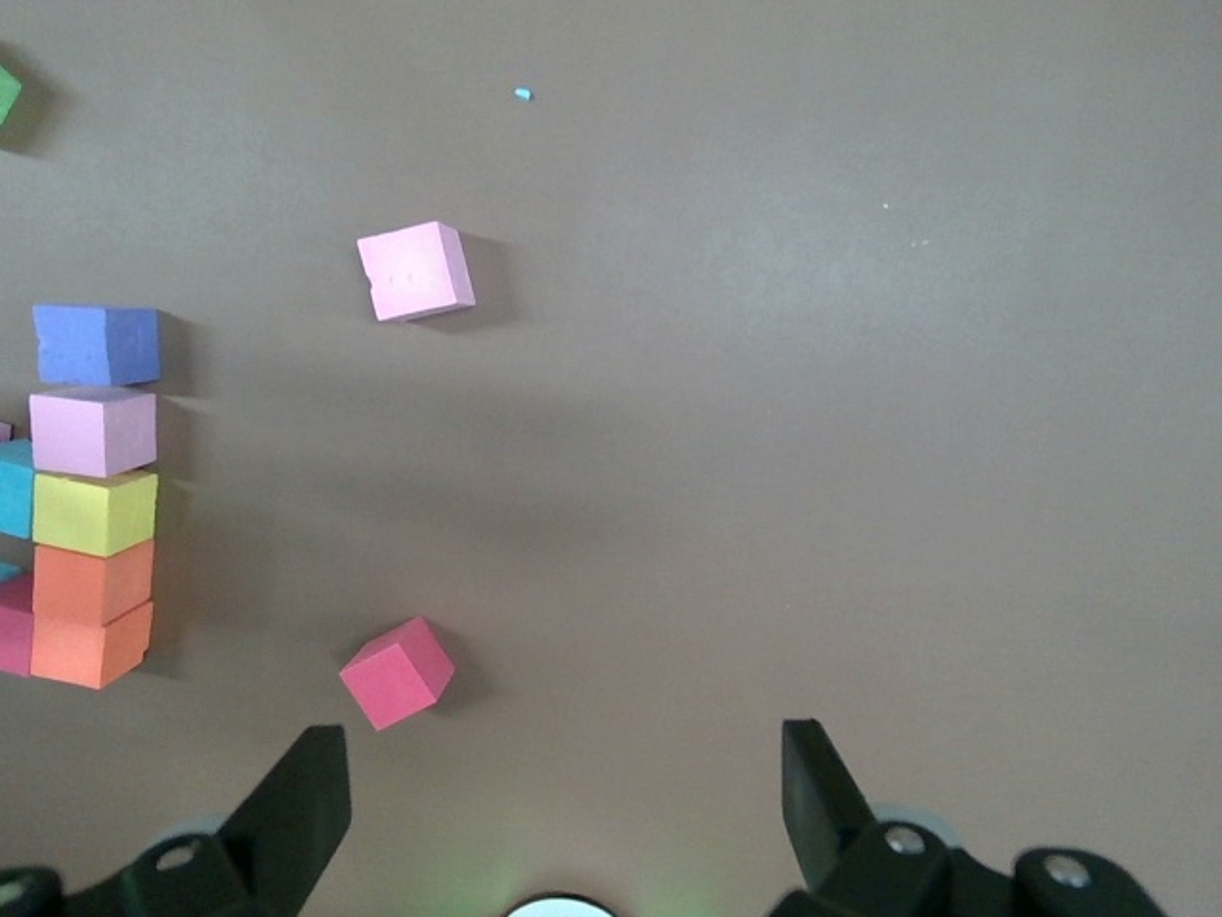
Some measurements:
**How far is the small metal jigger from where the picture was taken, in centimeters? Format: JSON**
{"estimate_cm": null}

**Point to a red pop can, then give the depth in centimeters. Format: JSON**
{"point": null, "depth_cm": null}

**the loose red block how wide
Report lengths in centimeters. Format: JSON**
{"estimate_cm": 8.1}

